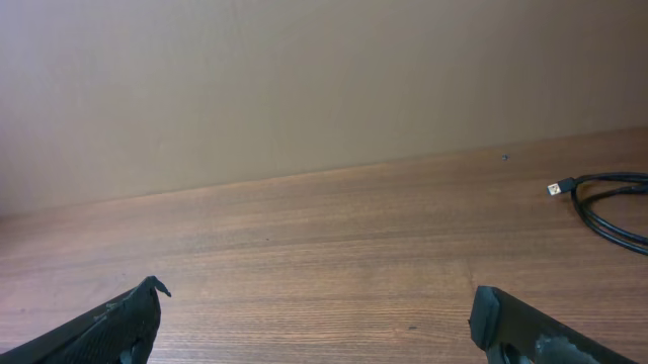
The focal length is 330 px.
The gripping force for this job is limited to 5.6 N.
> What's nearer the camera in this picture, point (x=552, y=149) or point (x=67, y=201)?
Point (x=552, y=149)
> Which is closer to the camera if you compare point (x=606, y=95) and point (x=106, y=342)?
Point (x=106, y=342)
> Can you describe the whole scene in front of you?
I see a mostly bare brown wood-grain surface with a plain, pale wall behind it. A black cable with a metal plug lies looped at the right edge. My two dark gripper fingers show at the bottom corners.
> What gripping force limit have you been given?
5.6 N
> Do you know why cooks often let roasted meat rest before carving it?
Resting helps the meat hold on to its juices when it is cut.
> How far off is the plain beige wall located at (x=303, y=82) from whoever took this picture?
57.8 cm
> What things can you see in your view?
I can see a wood-grain surface, a plain wall, a looped black cable with a metal plug, and my two gripper fingers.
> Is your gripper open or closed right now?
My gripper is open, with its two fingers wide apart.
